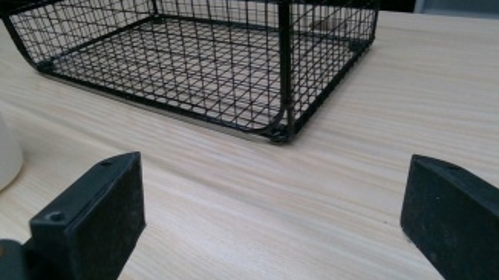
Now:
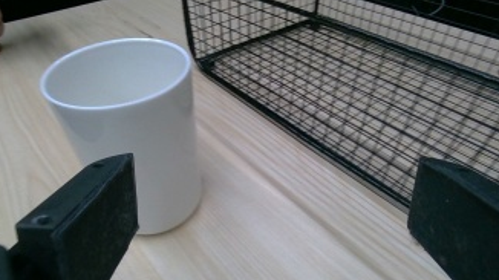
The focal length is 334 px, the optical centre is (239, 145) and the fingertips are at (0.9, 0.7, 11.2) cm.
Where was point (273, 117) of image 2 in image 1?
[109, 91]
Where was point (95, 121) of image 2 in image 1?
out of view
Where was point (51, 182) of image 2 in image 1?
out of view
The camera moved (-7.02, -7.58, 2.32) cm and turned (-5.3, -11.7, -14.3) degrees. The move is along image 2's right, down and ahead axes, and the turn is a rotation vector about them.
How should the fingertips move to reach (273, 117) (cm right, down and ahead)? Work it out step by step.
Match in image 1: (109, 91)
Lens distortion: small
With the camera's turn undone = (109, 91) rotated by (5.3, 11.7, 14.3) degrees = (200, 41)
Parallax in y = 41 - 117 = -76 px
Pixels from centre = 41 - 145 = -104 px
Depth = (focal length · move down - pixels from centre · move ahead) / parallax = (334 · (-7.58) - (-104) · 2.32) / (-76) = (-2531.72 - (-241.28)) / (-76) = -2290.44 / (-76) = 30.1 cm
Right of the camera = (x - centre x) · depth / focal length = (273 - 239) · 30.1 / 334 = 3.1 cm
Down from the camera = (y - centre y) · depth / focal length = (117 - 145) · 30.1 / 334 = -2.5 cm
From the fingertips = (right, down, depth) - fingertips = (3.1, -2.5, 30.1) - (0.9, 0.7, 11.2) = (2.2, -3.2, 18.9) cm
Between the fingers? no
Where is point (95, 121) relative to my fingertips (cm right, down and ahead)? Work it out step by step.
Match in image 1: out of view, so can't triangulate
Depth ≈ 14.5 cm
Right of the camera = (x - centre x) · depth / focal length = (95 - 239) · 14.5 / 334 = -6.3 cm
Down from the camera = (y - centre y) · depth / focal length = (121 - 145) · 14.5 / 334 = -1.0 cm
From the fingertips = (right, down, depth) - fingertips = (-6.3, -1.0, 14.5) - (0.9, 0.7, 11.2) = (-7.2, -1.7, 3.3) cm
Between the fingers? no
